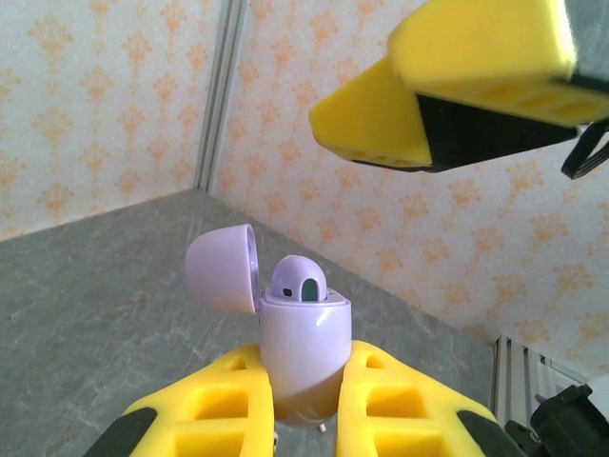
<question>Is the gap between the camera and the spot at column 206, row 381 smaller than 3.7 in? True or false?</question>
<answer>true</answer>
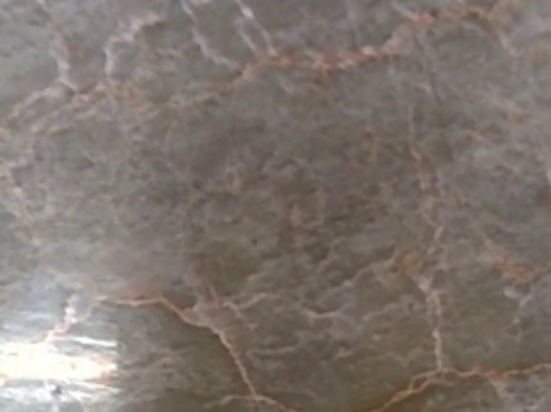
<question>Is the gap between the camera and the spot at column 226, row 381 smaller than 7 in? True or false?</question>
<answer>true</answer>
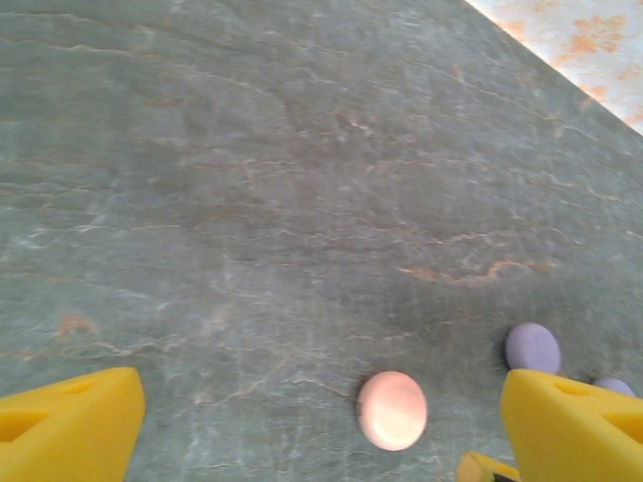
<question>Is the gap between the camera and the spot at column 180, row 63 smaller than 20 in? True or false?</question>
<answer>true</answer>
